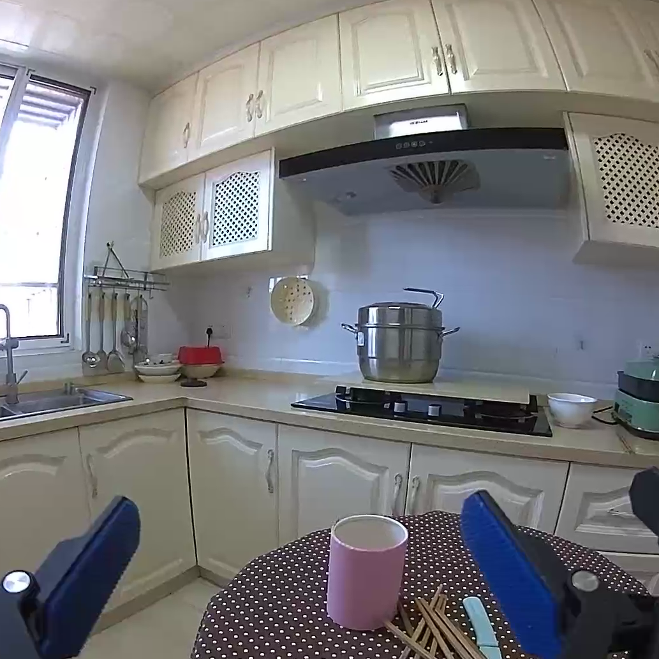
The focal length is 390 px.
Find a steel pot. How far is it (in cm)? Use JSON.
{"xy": [399, 343], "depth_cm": 111.4}
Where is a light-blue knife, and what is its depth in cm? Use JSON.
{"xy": [484, 636], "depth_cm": 31.1}
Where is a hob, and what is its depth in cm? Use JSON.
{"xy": [423, 407], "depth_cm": 101.9}
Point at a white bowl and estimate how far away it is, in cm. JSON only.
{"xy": [571, 409], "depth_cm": 83.5}
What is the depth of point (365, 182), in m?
1.167
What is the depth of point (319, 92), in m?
1.064
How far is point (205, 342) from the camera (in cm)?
200.1
